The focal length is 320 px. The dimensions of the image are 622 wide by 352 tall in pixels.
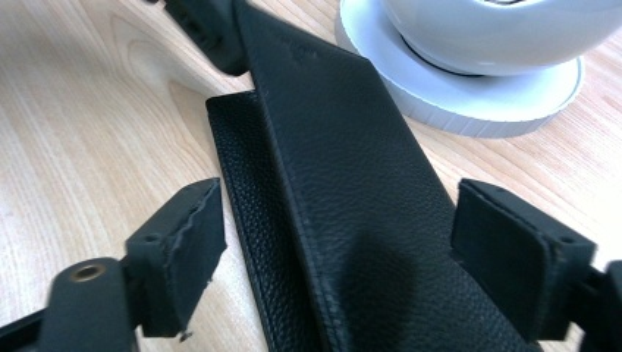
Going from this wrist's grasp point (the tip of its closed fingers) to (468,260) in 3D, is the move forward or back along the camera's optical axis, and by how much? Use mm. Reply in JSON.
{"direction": "back", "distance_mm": 26}

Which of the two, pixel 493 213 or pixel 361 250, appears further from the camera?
pixel 361 250

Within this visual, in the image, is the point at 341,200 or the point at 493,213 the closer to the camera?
the point at 493,213

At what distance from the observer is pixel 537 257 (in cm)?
6.4

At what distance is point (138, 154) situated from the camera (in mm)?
156

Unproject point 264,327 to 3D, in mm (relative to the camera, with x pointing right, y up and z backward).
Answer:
(-17, -57, -120)

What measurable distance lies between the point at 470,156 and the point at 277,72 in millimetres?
120

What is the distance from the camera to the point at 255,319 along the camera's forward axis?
0.126m

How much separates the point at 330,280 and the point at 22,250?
0.129m

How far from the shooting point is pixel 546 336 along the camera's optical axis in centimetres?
6.6

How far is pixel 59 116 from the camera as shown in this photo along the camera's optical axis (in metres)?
0.161

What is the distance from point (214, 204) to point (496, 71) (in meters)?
0.163

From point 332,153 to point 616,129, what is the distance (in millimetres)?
209

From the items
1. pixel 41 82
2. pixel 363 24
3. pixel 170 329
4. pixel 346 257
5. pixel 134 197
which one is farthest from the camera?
pixel 363 24

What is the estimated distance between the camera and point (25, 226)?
0.435 feet

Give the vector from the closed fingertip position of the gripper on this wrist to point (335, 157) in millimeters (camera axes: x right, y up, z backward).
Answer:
(1, 13, -11)

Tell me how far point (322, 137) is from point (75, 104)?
0.138 meters

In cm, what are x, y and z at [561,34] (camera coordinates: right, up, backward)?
(10.9, 6.2, -13.8)

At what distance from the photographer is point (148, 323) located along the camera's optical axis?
0.063 metres

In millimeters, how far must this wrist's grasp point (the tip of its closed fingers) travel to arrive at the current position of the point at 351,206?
9

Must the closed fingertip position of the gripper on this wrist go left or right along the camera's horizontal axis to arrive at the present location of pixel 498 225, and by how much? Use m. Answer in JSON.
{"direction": "right", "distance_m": 0.035}

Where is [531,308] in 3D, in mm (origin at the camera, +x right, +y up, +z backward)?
(46, -28, -66)

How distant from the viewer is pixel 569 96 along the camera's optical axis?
0.197 meters

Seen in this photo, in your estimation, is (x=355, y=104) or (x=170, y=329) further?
(x=355, y=104)

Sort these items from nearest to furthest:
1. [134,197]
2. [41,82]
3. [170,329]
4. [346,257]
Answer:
[170,329], [346,257], [134,197], [41,82]

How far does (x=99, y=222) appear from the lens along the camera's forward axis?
0.137 m

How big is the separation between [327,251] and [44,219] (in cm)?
12.6
